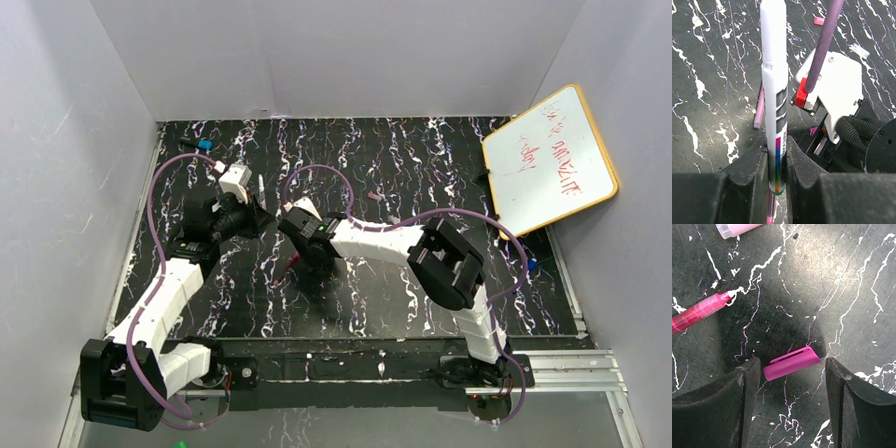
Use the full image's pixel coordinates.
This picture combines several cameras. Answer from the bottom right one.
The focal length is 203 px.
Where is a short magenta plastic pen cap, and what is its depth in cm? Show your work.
Pixel: (792, 363)
Edge pixels: (763, 374), (815, 353)
Size in the image = √((815 − 763)² + (374 − 353)²) = 56 px
Physical size ≈ 4.1 cm
Distance from the camera = focal length × physical size / size in the image = 203 × 4.1 / 56 = 14.9 cm
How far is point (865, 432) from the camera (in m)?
0.059
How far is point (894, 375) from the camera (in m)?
0.179
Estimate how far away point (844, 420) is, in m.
0.083
